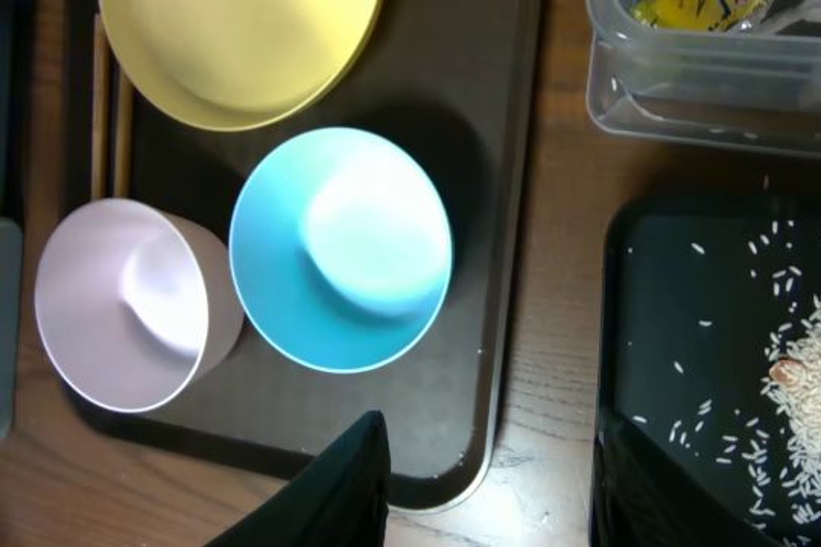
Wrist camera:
Is the cup at 137,304 located on the left relative to the gripper in this image?
Answer:
yes
Should the end effector go left or right so it's aligned with the light blue bowl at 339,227?
Answer:
Hmm, left.
Is the rice-strewn black tray at 677,287 right of the gripper or left of it?
Answer:
Right, I think.
Is the rice-strewn black tray at 677,287 beyond where the jaws end up after a 10 cm advance along their pointing direction?
Answer:
yes
if the hand moves 8 cm straight ahead, does it still fall short of the light blue bowl
Answer:
yes
